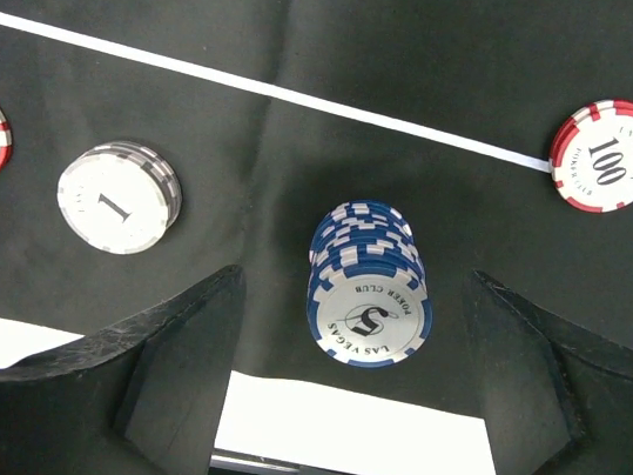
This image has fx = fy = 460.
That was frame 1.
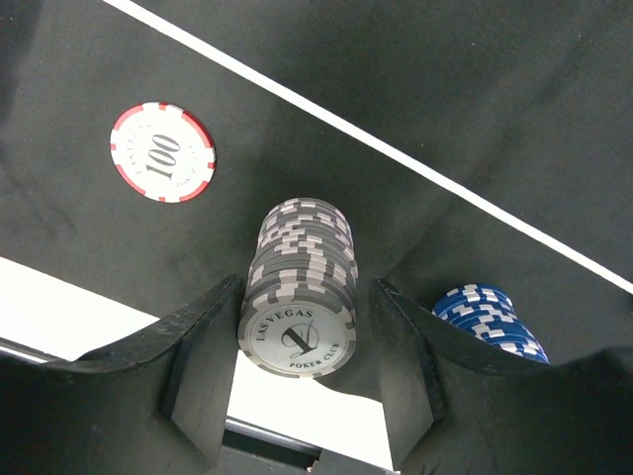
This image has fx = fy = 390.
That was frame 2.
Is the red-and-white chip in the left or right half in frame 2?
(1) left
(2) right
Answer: (1)
